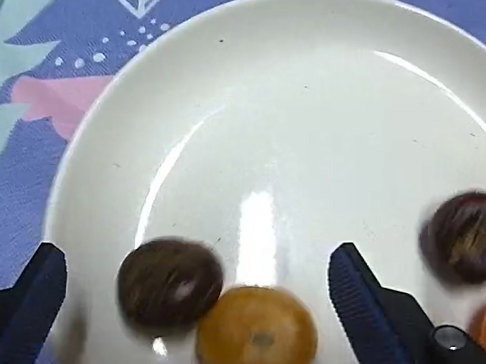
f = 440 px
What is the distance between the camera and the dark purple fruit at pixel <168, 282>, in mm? The dark purple fruit at pixel <168, 282> sits about 152mm away.
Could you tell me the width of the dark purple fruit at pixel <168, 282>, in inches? Something like 1.5in.
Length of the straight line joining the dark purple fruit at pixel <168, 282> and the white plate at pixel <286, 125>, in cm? Roughly 9.8cm.
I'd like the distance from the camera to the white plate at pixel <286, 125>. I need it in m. 0.208m or so.
